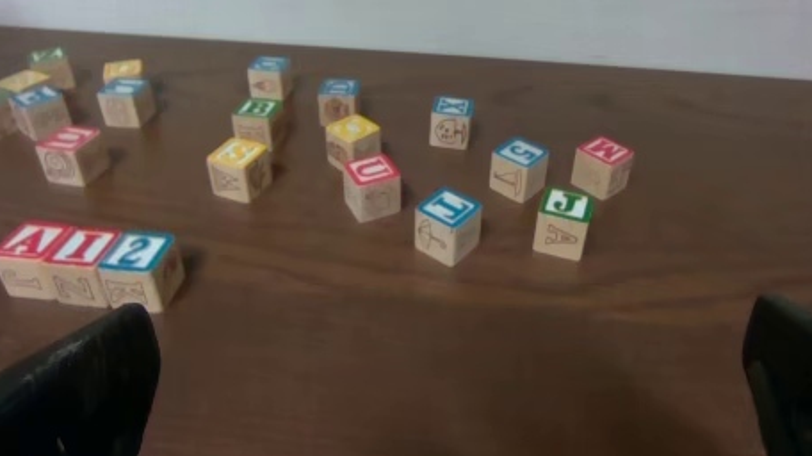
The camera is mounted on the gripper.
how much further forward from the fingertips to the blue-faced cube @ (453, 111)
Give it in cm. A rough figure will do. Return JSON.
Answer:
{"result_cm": 35}
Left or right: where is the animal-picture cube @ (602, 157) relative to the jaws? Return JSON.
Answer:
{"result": "right"}
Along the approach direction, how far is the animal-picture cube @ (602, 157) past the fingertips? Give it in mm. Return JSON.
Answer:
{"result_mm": 291}
